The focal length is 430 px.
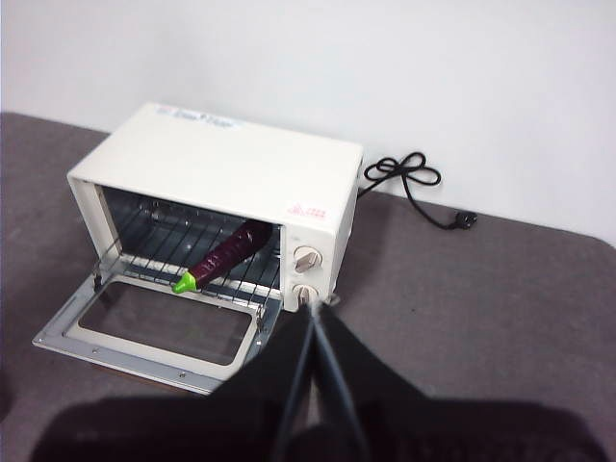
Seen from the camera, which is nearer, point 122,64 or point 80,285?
point 80,285

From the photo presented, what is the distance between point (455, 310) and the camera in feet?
2.317

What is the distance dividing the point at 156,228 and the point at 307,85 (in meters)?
0.374

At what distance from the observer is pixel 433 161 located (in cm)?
84.2

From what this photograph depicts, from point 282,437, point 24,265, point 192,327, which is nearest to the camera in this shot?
point 282,437

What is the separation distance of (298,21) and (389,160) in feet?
0.969

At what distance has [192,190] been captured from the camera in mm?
552

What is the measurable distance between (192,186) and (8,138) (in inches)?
25.86

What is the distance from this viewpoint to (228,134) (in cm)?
65.3

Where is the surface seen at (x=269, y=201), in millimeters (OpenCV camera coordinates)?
(-58, -35, 547)

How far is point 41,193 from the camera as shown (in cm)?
82.0

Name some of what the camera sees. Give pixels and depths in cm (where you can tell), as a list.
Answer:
- dark purple eggplant [227,253]: 59.7 cm
- cream-white oven [231,154]: 61.6 cm
- black power cord [407,185]

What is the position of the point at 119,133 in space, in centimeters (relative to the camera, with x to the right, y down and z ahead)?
(-28.5, -14.0, 63.4)

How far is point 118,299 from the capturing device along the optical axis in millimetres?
663

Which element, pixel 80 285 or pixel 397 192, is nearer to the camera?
pixel 80 285

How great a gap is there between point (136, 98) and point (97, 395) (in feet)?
2.012

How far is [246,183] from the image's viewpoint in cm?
57.0

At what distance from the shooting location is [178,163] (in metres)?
0.592
